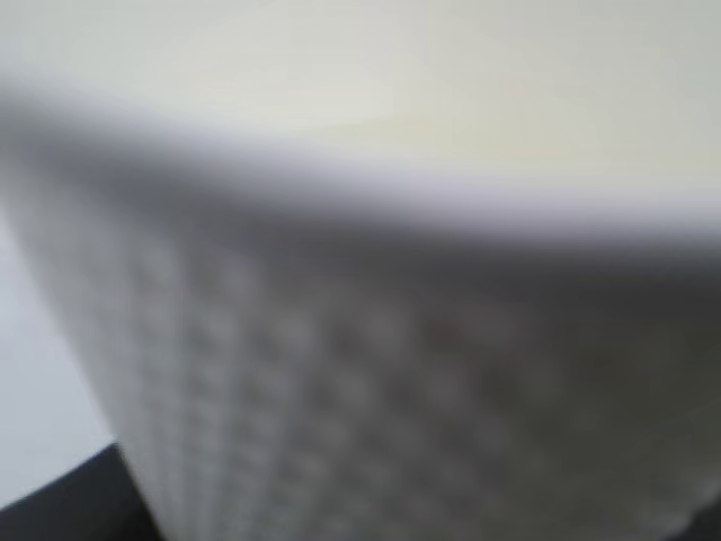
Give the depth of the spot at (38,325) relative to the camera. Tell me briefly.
32.2 centimeters or so.
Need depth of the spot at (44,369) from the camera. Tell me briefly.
The spot at (44,369) sits about 29.5 centimeters away.
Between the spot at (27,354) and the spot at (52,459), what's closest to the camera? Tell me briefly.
It looks like the spot at (52,459) is nearer.
